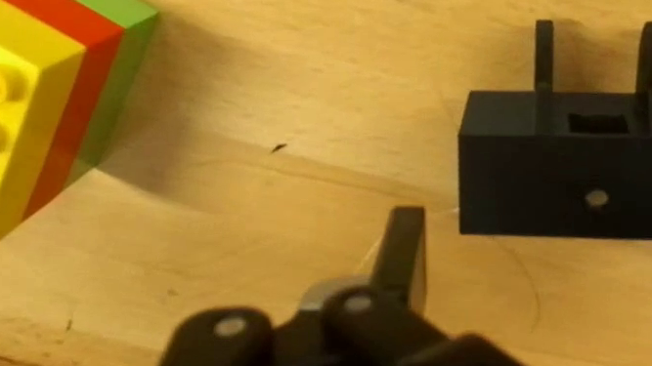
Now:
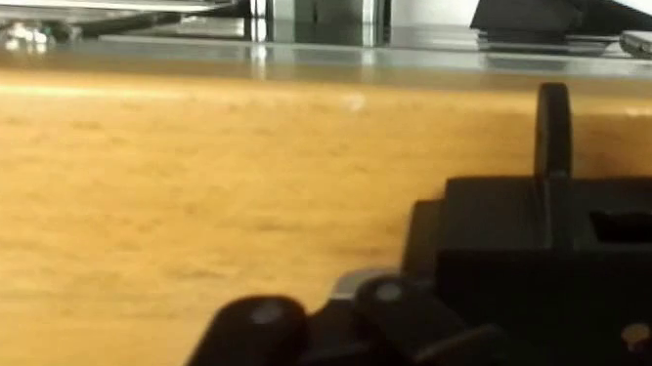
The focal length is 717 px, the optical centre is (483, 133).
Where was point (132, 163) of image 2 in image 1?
out of view
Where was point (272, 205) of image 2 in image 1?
out of view
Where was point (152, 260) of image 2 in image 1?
out of view
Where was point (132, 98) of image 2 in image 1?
out of view
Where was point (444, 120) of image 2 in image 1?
out of view
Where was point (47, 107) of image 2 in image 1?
out of view
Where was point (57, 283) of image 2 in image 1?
out of view
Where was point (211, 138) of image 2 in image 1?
out of view
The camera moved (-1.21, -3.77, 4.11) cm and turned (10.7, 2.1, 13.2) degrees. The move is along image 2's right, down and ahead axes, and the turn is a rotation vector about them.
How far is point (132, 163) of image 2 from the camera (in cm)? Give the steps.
Match in image 1: out of view, so can't triangulate
Depth ≈ 16.3 cm
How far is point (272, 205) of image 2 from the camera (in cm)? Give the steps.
Match in image 1: out of view, so can't triangulate
Depth ≈ 16.6 cm
